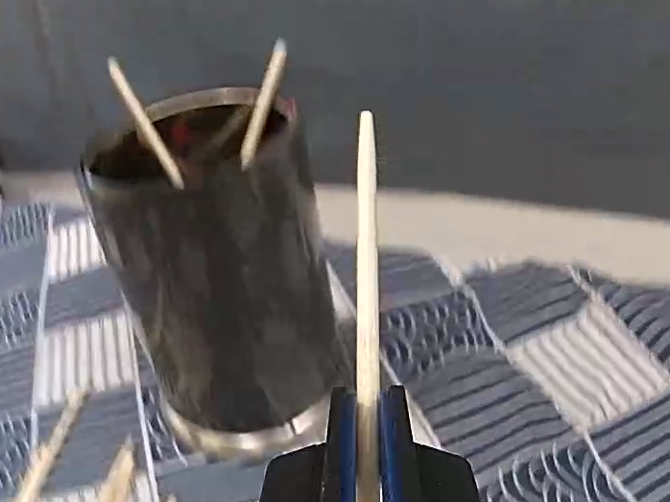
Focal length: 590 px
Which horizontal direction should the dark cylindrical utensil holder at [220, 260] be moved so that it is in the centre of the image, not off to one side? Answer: right
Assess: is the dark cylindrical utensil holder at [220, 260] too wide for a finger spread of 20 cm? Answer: no
